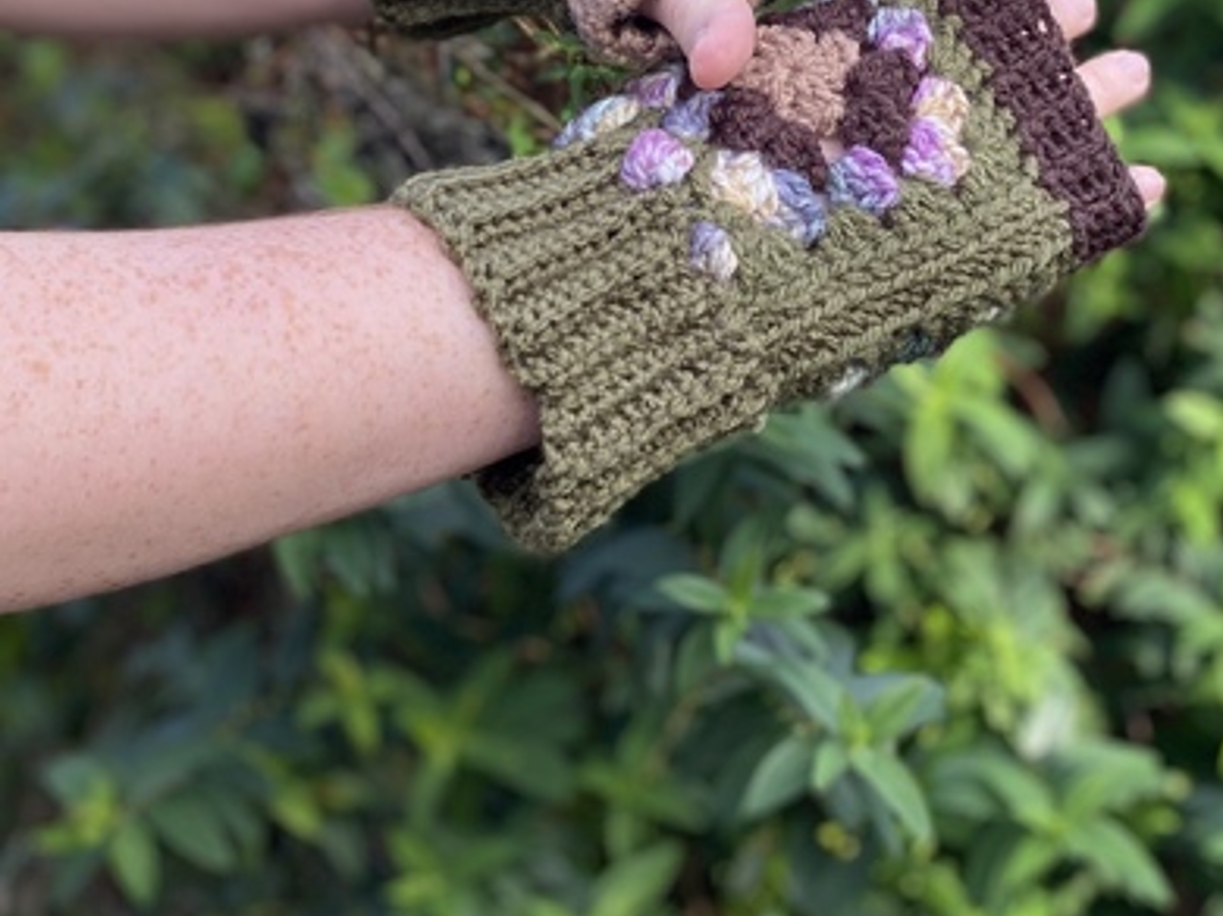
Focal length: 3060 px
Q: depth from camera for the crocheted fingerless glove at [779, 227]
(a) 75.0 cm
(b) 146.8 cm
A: (a)
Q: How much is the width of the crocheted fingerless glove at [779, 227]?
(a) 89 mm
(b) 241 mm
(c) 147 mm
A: (a)
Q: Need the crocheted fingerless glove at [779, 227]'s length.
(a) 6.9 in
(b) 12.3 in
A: (a)
